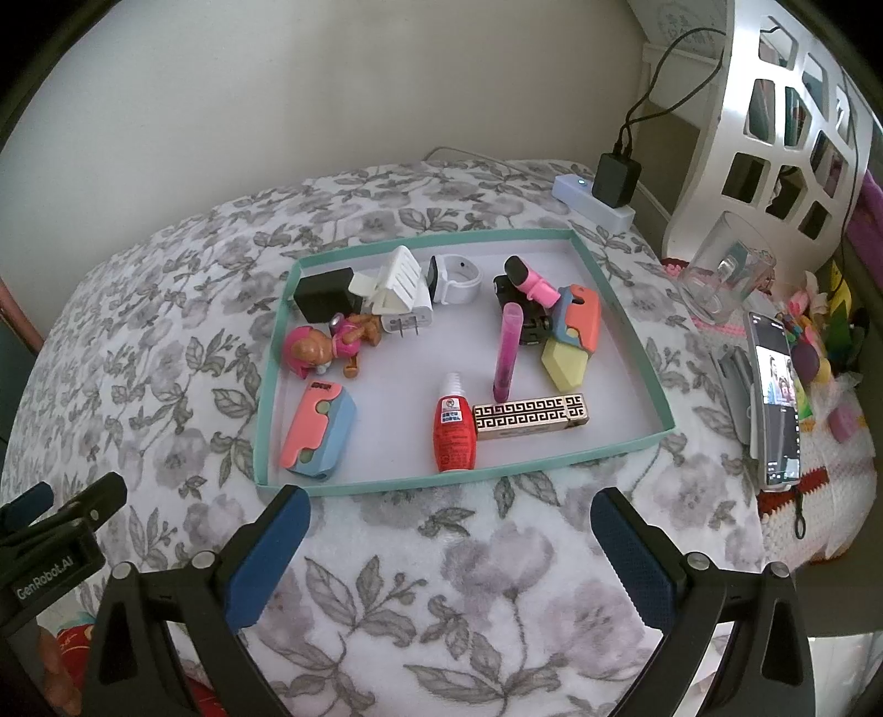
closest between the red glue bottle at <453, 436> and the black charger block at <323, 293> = red glue bottle
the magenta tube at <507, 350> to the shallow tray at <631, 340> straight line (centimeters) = 12.9
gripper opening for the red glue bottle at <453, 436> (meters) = 0.027
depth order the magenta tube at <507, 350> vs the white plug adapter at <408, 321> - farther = white plug adapter
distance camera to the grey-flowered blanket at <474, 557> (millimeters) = 195
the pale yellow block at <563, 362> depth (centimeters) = 24.5
